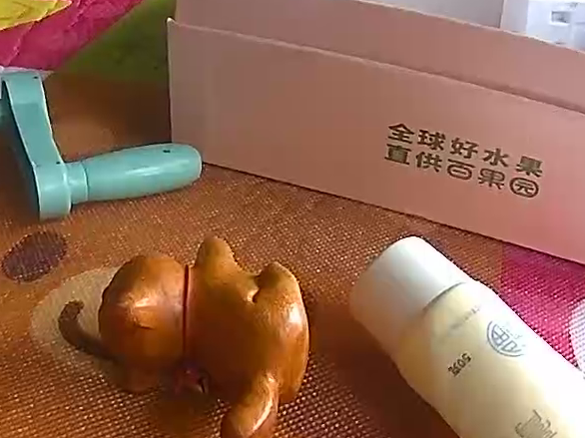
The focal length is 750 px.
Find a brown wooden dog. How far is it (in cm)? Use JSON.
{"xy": [206, 315], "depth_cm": 16.8}
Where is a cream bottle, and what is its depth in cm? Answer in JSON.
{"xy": [517, 401], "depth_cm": 15.1}
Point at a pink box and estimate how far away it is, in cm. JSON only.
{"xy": [339, 50], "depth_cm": 21.3}
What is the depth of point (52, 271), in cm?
21.6
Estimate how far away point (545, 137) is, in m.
0.20
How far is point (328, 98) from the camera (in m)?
0.22
